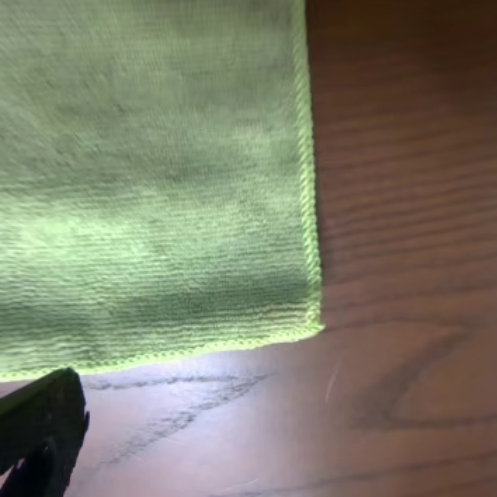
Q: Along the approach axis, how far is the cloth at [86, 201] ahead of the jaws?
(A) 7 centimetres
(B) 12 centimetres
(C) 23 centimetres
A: (A) 7 centimetres
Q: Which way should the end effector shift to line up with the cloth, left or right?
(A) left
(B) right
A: (A) left
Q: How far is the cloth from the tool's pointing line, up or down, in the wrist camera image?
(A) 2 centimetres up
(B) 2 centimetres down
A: (A) 2 centimetres up
